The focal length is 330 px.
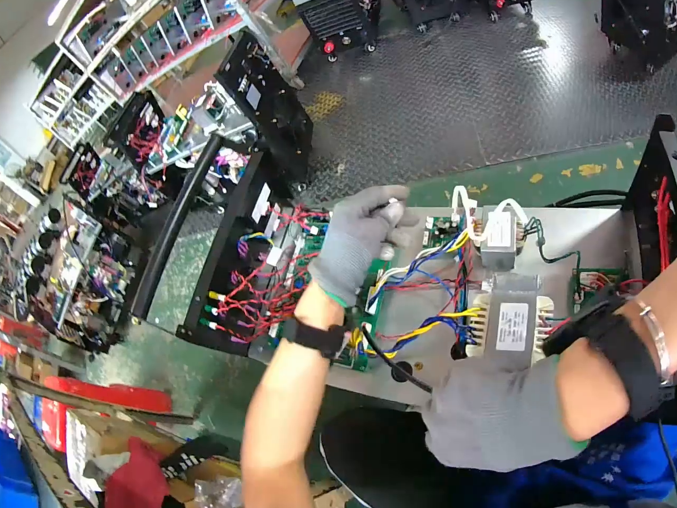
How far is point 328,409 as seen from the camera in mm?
431

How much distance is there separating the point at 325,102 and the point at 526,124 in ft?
3.118

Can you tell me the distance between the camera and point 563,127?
0.860m

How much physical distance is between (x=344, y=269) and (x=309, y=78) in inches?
65.43

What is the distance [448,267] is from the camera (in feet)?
1.476

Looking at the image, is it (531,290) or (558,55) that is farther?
(558,55)

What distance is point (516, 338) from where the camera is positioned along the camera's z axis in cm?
28.6

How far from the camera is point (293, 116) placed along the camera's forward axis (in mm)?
1097

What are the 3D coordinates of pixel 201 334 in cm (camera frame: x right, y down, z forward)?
(-18.8, 11.4, 41.1)

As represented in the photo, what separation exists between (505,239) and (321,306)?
248mm

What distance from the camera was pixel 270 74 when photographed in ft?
3.143

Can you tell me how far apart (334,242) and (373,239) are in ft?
0.136

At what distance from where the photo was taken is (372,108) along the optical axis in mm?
1315

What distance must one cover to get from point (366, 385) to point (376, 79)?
1.397m

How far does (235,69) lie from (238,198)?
0.608m

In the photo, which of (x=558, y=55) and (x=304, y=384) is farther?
(x=558, y=55)

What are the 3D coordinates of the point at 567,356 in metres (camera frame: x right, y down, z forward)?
(0.129, 0.063, 0.146)

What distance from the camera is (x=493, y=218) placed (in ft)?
1.281

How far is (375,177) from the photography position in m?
1.133

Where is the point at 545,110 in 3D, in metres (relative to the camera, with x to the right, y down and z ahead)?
(0.758, -0.511, 0.925)
